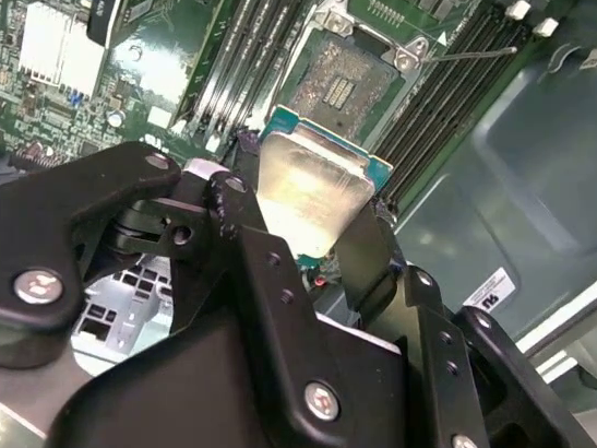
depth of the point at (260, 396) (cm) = 6.5
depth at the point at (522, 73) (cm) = 26.6
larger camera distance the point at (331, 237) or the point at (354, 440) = point at (331, 237)
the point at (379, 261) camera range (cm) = 13.1
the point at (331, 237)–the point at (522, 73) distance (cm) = 19.1
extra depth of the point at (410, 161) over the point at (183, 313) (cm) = 19.9
